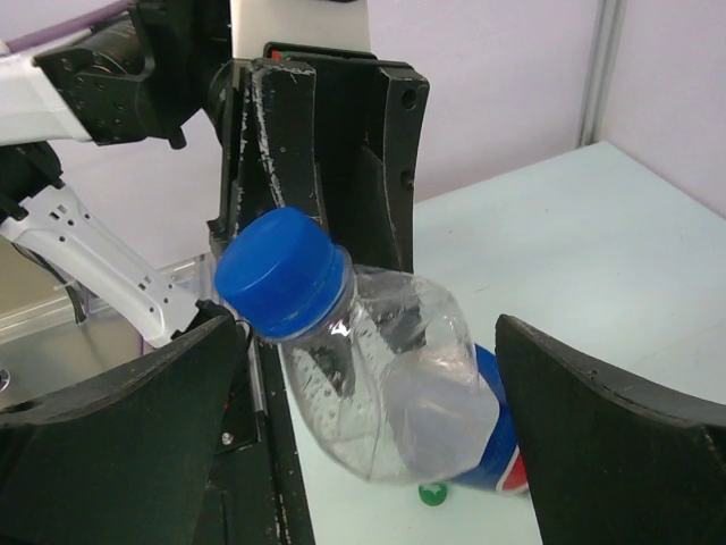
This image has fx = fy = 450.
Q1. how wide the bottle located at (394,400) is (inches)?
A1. roughly 2.2 in

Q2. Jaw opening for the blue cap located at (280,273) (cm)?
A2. roughly 3.0 cm

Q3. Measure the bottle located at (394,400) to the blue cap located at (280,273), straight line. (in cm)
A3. roughly 4.7 cm

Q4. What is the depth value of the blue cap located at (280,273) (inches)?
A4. roughly 4.0 in

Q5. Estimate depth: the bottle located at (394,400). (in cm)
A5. roughly 11.9 cm

